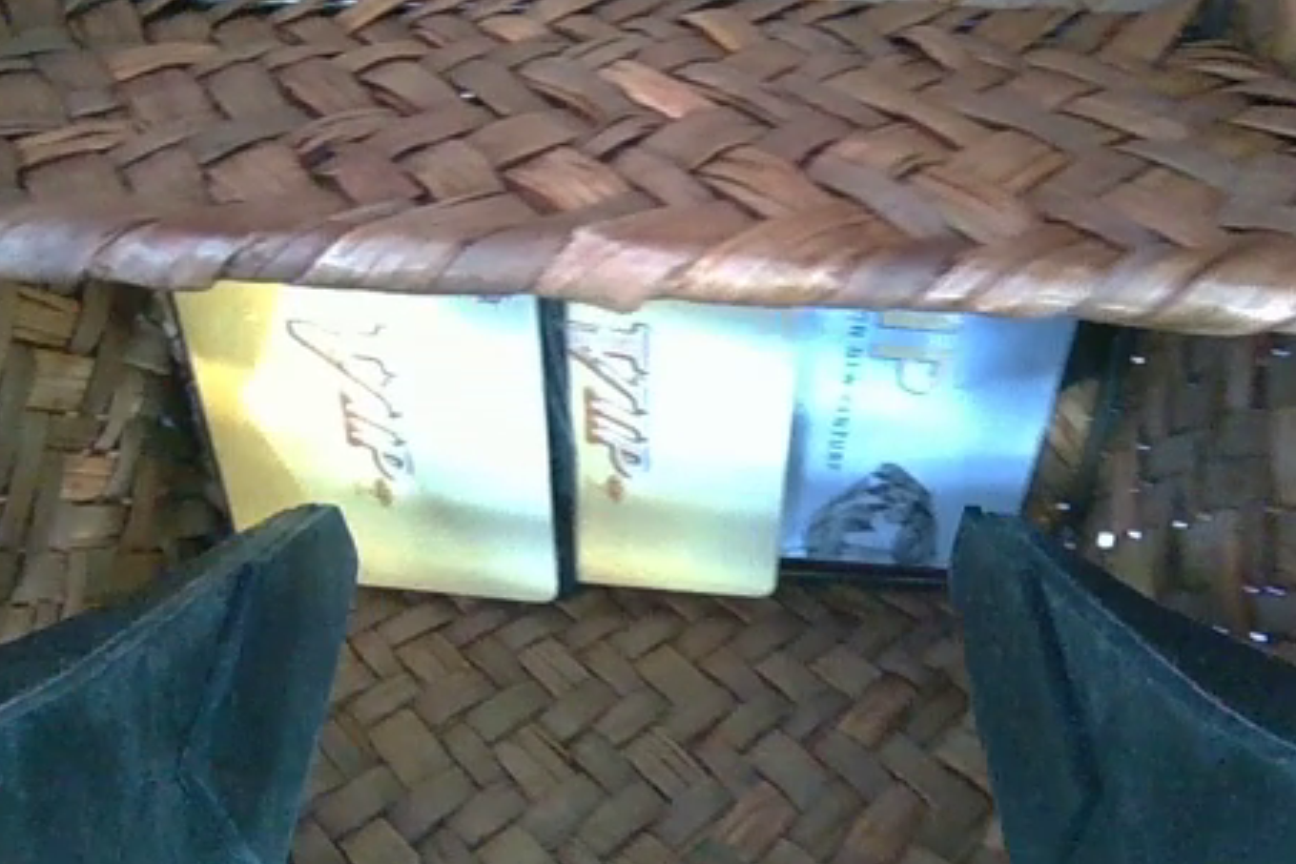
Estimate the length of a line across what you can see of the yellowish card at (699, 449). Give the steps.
Real span ≈ 3.5 cm
Edge pixels: (576, 449), (788, 449)
Span in pixels = 788 - 576 = 212 px
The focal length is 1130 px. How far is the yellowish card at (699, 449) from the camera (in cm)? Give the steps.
Distance = focal length * real span / span in pixels = 1130 * 3.5 / 212 = 18.7 cm
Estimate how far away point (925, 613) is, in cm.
19.9
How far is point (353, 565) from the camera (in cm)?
15.2
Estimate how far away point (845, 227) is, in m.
0.10
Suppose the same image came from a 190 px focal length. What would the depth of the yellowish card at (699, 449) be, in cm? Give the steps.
Distance = focal length * real span / span in pixels = 190 * 3.5 / 212 = 3.1 cm
